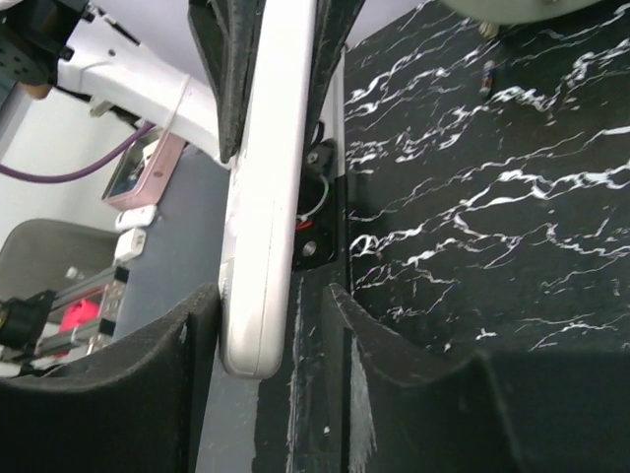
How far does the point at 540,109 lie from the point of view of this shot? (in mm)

440 mm.

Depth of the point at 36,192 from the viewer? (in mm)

2038 mm.

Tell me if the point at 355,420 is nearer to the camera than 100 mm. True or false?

True.

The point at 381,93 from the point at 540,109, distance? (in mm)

223 mm.

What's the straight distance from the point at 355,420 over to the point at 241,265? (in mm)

59 mm.

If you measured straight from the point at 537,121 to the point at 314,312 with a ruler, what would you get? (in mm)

308 mm.

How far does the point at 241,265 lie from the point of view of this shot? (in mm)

117 mm.

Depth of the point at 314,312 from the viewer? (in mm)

499 mm.

